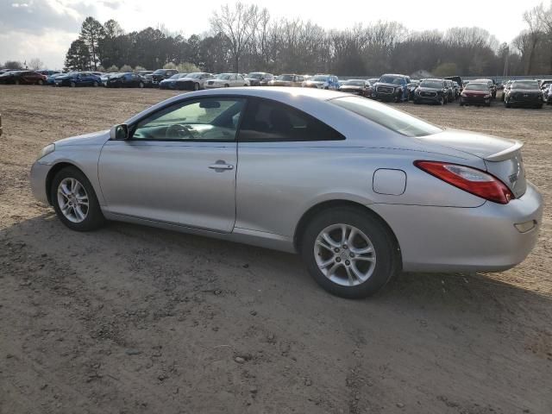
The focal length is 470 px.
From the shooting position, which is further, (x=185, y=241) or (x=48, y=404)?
(x=185, y=241)

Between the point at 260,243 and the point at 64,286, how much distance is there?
1.61 metres

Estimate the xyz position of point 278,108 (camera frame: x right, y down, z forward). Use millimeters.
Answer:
(18, -818, 3898)

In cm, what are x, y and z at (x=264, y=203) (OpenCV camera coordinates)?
(-9, -3, 379)

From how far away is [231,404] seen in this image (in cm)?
251

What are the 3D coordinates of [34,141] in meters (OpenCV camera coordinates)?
(-5.72, -1.57, 11.17)

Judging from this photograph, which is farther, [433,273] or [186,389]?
[433,273]

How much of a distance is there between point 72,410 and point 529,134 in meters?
15.1

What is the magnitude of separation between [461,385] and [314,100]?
7.69 ft

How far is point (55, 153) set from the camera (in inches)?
196

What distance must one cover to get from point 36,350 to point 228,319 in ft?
4.04

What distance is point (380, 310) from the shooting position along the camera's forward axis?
137 inches

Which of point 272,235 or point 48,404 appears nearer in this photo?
point 48,404

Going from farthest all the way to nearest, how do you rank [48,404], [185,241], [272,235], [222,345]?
[185,241] > [272,235] > [222,345] > [48,404]

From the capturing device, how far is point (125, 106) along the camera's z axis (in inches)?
866

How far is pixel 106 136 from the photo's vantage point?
478 centimetres

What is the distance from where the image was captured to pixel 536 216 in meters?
3.33

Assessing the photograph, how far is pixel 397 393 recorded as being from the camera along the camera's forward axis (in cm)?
260

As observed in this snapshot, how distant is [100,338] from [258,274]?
56.0 inches

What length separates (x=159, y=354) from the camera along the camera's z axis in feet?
9.56

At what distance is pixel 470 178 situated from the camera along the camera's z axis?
3121 mm

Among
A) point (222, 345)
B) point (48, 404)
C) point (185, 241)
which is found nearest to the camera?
point (48, 404)

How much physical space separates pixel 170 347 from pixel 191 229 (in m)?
1.44
